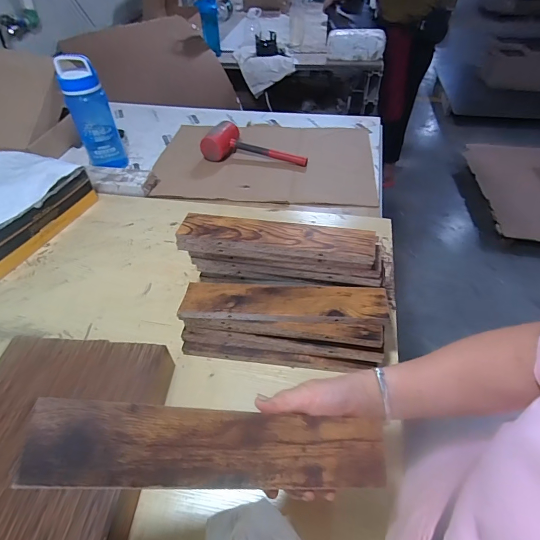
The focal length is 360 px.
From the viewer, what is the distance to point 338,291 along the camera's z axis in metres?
0.550

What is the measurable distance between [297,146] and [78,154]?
2.389 ft

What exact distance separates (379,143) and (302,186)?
1.076ft

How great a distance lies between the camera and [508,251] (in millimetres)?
2034

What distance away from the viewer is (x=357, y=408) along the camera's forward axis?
0.360 meters

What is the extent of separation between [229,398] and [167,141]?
3.149 feet

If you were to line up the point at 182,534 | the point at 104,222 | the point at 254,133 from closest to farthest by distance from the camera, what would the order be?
the point at 182,534 < the point at 104,222 < the point at 254,133

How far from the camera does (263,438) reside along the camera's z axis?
31.6cm

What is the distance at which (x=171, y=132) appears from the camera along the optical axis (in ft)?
4.066

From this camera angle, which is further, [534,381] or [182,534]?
[182,534]

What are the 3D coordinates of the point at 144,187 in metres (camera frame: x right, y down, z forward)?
(-0.326, -0.215, 0.923)

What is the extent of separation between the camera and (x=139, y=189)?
919 mm

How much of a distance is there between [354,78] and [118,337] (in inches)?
80.50

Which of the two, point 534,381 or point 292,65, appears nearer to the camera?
point 534,381

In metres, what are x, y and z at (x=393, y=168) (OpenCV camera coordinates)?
(0.914, -0.747, 2.618)

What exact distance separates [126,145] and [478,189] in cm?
222.3

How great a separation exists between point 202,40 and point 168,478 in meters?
1.939

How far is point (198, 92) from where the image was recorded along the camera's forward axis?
1818 millimetres

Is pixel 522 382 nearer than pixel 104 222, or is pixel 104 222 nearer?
pixel 522 382

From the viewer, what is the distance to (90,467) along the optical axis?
26.6cm

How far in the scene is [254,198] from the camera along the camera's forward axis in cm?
91.6

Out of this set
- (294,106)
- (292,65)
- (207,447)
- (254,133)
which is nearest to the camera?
(207,447)

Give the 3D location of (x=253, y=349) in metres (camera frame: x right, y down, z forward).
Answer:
(-0.026, 0.125, 0.556)
